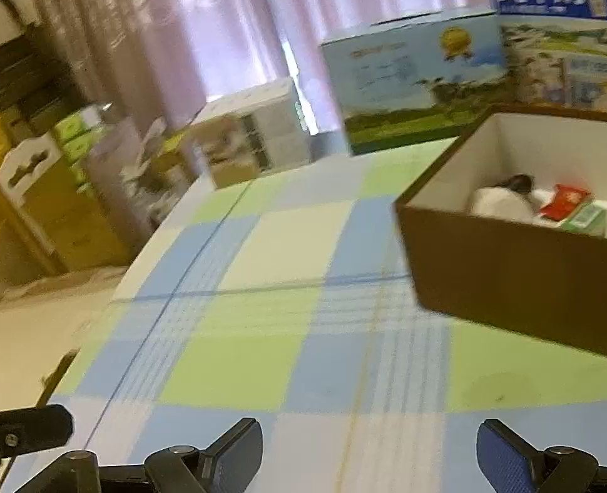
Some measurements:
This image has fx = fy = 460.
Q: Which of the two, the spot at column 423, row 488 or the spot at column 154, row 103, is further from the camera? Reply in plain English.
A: The spot at column 154, row 103 is further.
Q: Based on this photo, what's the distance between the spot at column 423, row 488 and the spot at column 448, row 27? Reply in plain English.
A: I get 24.4 inches.
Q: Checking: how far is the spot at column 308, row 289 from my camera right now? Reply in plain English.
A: I'd say 20.8 inches.
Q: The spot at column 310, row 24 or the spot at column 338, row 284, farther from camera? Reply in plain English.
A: It would be the spot at column 310, row 24.
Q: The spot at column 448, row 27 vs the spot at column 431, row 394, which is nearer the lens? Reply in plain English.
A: The spot at column 431, row 394 is nearer the lens.
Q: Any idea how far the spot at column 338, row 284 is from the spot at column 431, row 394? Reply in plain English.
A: roughly 7.4 inches
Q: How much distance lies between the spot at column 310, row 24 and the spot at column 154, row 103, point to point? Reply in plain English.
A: Somewhere around 28.9 inches.
